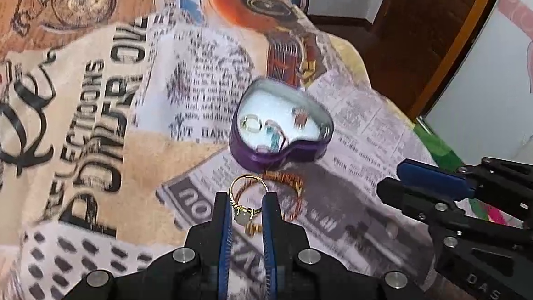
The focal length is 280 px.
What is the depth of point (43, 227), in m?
0.136
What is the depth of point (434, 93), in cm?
108.4
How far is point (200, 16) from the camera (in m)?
0.566
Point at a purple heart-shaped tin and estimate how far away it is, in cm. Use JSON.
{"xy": [279, 156], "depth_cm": 25.1}
